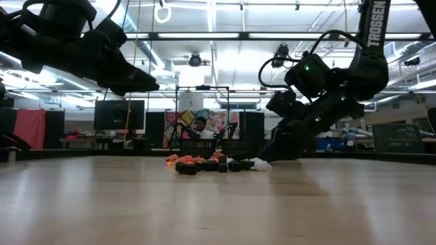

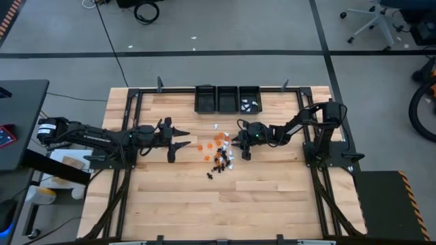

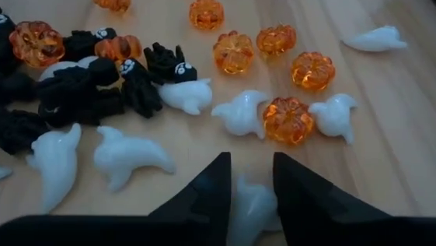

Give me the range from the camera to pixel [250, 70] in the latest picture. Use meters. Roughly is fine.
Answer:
I'd estimate 0.14 m.
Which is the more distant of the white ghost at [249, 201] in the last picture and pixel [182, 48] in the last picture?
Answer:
Pixel [182, 48] in the last picture is further away.
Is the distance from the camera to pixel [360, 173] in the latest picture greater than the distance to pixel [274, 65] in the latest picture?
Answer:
no
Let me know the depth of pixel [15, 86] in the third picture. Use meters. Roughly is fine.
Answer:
The depth is 0.12 m.
